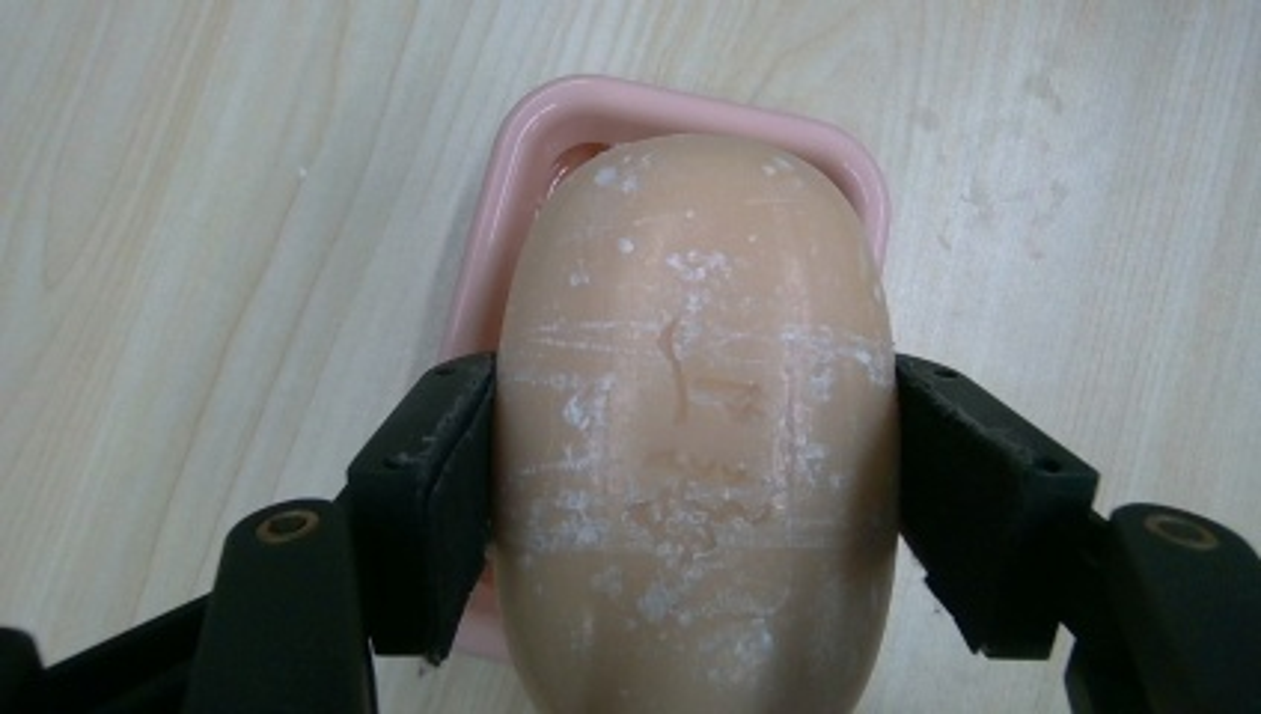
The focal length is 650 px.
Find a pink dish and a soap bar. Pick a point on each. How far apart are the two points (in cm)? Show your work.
Pink dish: pixel (581, 114), depth ≈ 13.9 cm
Soap bar: pixel (697, 400), depth ≈ 7.5 cm
Difference in the image plane ≈ 6.0 cm
Depth difference = 13.9 − 7.5 = 6.4 cm
Total distance = √(difference in the image plane² + depth difference²) = √(6.0² + 6.4²) = 8.8 cm
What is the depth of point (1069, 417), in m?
0.16
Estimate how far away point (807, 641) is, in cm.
7.3
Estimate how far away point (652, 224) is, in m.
0.08
